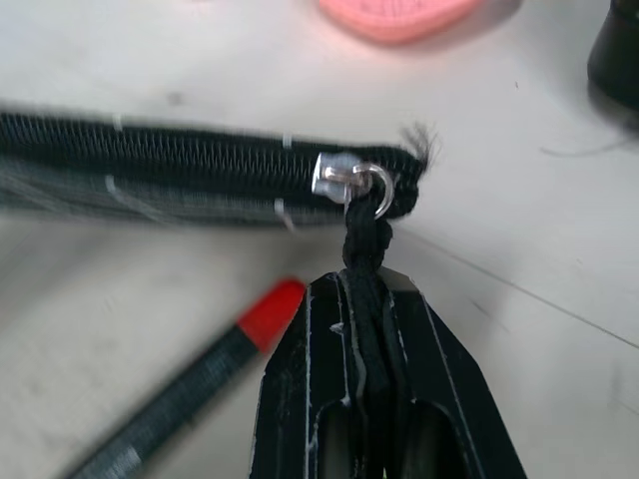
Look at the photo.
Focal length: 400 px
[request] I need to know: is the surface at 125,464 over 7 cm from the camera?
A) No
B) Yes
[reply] B
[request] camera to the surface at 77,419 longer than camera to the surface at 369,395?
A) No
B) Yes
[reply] B
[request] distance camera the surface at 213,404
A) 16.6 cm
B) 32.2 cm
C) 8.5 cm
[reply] A
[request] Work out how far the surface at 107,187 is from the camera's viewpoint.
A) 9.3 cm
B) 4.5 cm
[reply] A
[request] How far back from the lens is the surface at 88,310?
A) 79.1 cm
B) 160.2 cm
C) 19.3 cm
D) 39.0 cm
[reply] C
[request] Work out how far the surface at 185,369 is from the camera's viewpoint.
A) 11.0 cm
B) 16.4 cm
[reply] B
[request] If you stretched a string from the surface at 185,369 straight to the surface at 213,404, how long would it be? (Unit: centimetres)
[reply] 1.9 cm
